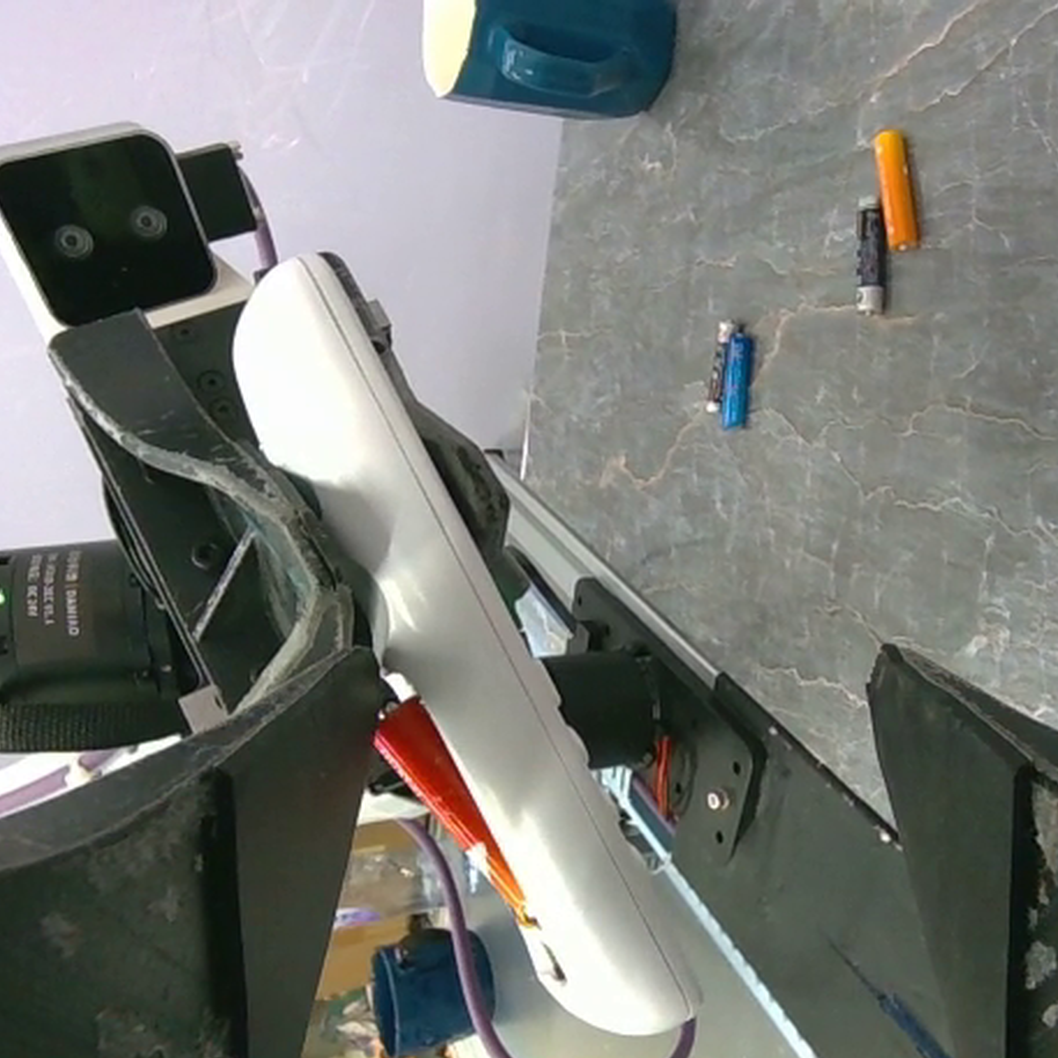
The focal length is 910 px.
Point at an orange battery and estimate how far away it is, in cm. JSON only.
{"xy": [894, 167], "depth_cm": 32.3}
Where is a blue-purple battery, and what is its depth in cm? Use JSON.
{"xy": [739, 348], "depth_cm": 41.3}
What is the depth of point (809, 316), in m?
0.379
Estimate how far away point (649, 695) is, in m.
0.470
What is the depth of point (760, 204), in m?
0.405
